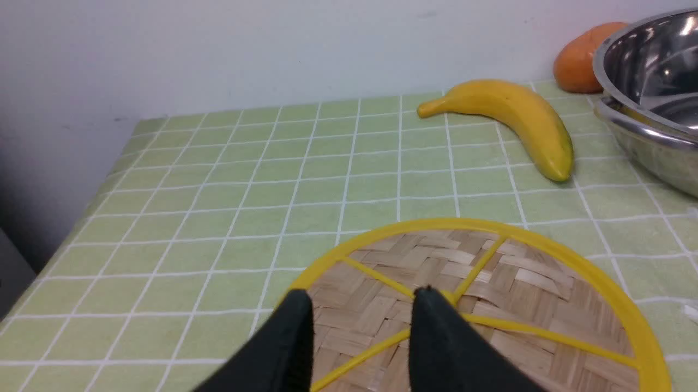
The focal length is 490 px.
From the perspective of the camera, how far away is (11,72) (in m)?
0.590

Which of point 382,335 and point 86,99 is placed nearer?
point 382,335

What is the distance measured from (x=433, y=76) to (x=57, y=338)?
435mm

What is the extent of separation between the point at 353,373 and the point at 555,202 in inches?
8.12

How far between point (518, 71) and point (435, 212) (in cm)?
24.8

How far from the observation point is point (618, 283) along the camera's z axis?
30.4cm

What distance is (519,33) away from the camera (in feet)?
1.700

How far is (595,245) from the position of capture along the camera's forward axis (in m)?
0.332

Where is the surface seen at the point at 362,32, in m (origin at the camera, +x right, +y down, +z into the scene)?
(0.013, -0.182, 0.529)

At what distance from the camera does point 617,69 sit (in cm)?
42.4

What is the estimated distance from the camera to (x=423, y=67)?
55.0 centimetres

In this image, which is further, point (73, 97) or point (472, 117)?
point (73, 97)

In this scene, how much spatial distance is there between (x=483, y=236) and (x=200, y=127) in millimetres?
372

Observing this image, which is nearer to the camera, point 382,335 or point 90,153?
point 382,335

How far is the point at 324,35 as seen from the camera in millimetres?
534

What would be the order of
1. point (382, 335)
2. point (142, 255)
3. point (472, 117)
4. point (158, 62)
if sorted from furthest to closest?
point (158, 62)
point (472, 117)
point (142, 255)
point (382, 335)

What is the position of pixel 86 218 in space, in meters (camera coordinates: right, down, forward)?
(-0.245, 0.015, 0.458)

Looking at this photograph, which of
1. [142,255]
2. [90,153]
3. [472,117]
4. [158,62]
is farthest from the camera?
[90,153]

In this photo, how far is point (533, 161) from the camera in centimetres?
41.8

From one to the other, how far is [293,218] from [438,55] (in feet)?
0.853

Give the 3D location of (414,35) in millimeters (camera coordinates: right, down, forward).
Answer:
(68, -178, 527)

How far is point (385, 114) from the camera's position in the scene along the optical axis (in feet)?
1.759

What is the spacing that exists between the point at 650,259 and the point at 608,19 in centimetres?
29.9
